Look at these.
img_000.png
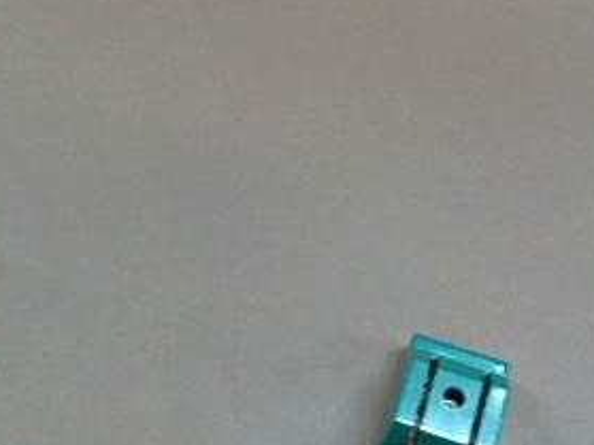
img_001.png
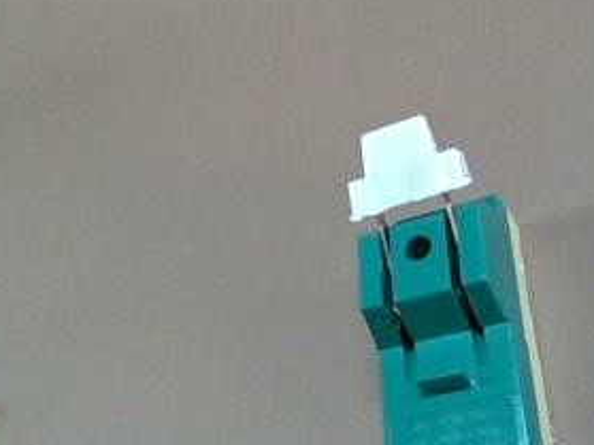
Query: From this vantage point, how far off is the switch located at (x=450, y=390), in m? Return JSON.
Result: {"result_m": 0.235}
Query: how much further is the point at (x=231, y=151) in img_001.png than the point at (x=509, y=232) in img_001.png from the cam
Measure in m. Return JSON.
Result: {"result_m": 0.115}
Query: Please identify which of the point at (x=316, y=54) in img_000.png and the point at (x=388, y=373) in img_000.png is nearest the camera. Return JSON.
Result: {"result": "point at (x=388, y=373) in img_000.png"}
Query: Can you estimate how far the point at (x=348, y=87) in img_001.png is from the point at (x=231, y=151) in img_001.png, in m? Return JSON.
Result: {"result_m": 0.062}
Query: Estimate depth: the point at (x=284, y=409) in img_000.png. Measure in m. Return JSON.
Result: {"result_m": 0.361}
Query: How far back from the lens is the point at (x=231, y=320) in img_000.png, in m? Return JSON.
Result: {"result_m": 0.378}
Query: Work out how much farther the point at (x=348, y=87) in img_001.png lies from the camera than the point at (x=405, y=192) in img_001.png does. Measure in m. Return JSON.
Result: {"result_m": 0.118}
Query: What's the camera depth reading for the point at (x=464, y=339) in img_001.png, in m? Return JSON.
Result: {"result_m": 0.239}
